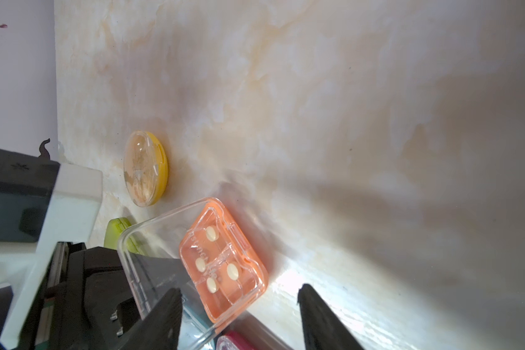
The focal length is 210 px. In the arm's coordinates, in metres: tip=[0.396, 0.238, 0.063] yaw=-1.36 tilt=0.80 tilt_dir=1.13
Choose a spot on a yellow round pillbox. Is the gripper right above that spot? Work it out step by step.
Yellow round pillbox: pixel (146, 168)
Going straight down, the gripper lands at: (292, 266)
Error right in the picture: about -0.156 m
Error up in the picture: about 0.061 m
Picture right, in the arm's axes = (cos(yaw), sin(yaw)) = (cos(-1.36), sin(-1.36)) = (0.209, -0.978)
Picture up, in the arm's axes = (-sin(yaw), cos(yaw)) = (0.978, 0.209)
Move = error right * picture right + error up * picture up = -0.156 * (0.209, -0.978) + 0.061 * (0.978, 0.209) = (0.027, 0.165) m
New position = tip + move = (0.396, 0.238) + (0.027, 0.165) = (0.423, 0.403) m
Distance to move = sqrt(0.027^2 + 0.165^2) = 0.167 m
Lined up (within 0.02 m)? 0.167 >= 0.02, so no
